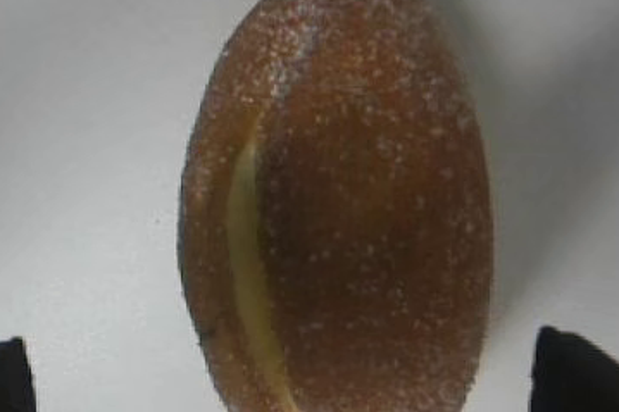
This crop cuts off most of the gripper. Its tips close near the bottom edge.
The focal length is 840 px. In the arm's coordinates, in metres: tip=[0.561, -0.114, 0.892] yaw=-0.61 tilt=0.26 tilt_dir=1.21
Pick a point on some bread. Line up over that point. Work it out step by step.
Bread: at (337, 228)
Spot straight below the gripper: (289, 323)
Gap right in the image ~ 0.008 m
Gap up in the image ~ 0.018 m
Image right, in the arm's axes = (cos(yaw), sin(yaw)) = (cos(-0.61), sin(-0.61)) = (0.820, -0.573)
Image up, in the arm's axes = (-sin(yaw), cos(yaw)) = (0.573, 0.820)
Move = gap right * image right + gap up * image up = 0.008 * (0.820, -0.573) + 0.018 * (0.573, 0.820) = (0.017, 0.010) m
Goal = tip + move = (0.561, -0.114) + (0.017, 0.010) = (0.578, -0.104) m
Length of the move = sqrt(0.017**2 + 0.010**2) = 0.01972 m
Already lined up (within 0.02 m)? 0.01972 < 0.02, so yes
